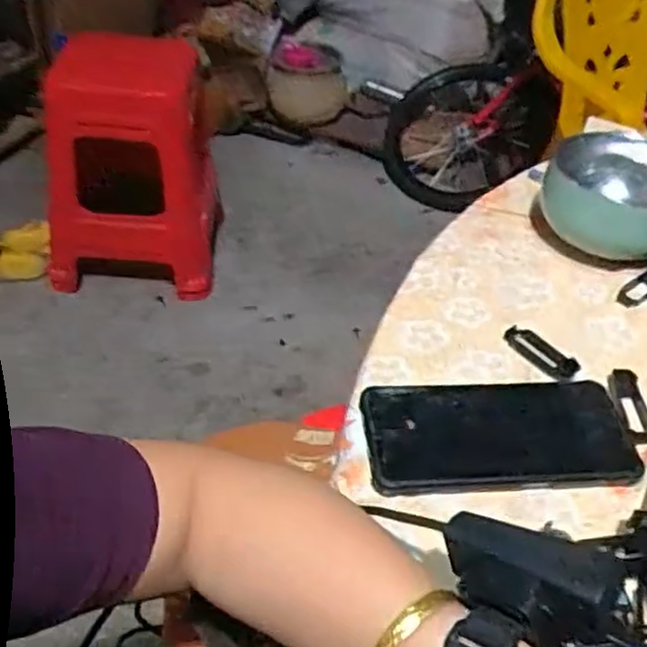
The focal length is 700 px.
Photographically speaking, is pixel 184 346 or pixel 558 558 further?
pixel 184 346

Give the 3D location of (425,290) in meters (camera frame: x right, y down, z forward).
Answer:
(0.080, -0.026, 0.547)

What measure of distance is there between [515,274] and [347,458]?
23.5cm

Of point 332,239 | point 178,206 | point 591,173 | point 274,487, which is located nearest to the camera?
point 274,487

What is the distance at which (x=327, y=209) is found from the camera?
201.2cm

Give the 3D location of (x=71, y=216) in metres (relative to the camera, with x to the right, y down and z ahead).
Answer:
(-0.557, -0.236, 1.537)

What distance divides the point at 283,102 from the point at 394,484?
2057 millimetres

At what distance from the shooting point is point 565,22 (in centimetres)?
155.7

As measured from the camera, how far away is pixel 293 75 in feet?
7.394

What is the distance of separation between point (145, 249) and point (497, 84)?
1247mm

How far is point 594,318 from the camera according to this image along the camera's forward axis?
0.528m

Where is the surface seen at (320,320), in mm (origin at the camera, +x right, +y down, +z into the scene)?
(-7, -7, 1638)

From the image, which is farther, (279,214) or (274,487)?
(279,214)

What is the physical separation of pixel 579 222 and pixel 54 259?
1341 millimetres

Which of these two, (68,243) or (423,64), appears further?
(423,64)

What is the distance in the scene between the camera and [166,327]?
5.208 ft

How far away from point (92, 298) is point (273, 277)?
44.2 centimetres

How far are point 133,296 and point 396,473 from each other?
4.417 feet

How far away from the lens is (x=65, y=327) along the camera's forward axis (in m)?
1.555

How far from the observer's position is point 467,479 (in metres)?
0.409

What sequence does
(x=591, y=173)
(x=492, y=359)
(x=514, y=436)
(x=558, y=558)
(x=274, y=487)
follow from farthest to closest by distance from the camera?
(x=591, y=173), (x=492, y=359), (x=514, y=436), (x=274, y=487), (x=558, y=558)

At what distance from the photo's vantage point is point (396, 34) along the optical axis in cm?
222.8

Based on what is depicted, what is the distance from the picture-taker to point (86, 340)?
154.6 cm
